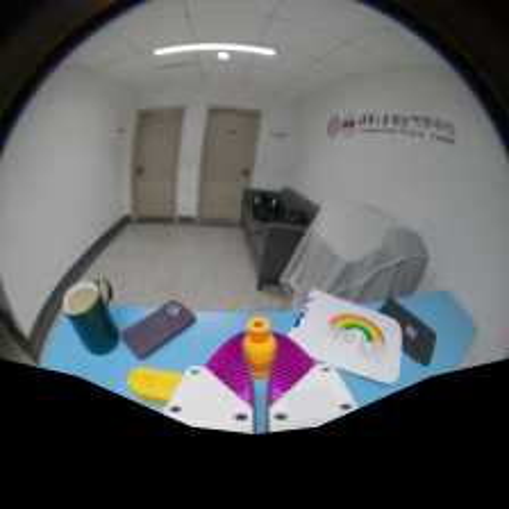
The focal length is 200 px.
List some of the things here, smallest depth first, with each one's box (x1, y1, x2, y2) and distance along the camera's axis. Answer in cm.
- yellow object: [127, 368, 182, 404]; 22.4 cm
- purple smartphone: [123, 300, 195, 359]; 32.6 cm
- white rainbow mouse pad: [289, 289, 402, 384]; 41.1 cm
- gray sofa: [241, 189, 318, 291]; 171.7 cm
- beige door: [134, 109, 182, 218]; 268.4 cm
- beige door: [198, 109, 259, 225]; 298.0 cm

